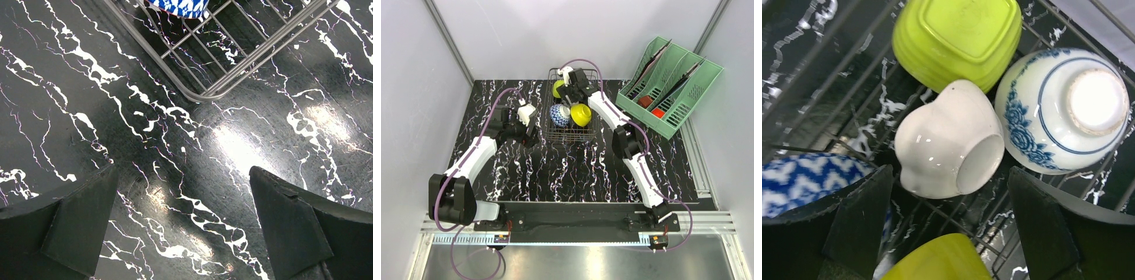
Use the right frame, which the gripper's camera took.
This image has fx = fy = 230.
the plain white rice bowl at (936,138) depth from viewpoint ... 0.147 meters
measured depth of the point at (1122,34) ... 0.231 meters
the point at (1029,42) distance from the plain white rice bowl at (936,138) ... 0.167 meters
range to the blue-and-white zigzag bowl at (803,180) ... 0.127 meters
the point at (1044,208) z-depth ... 0.092 meters
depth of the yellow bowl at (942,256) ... 0.146 meters
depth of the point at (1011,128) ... 0.190 meters
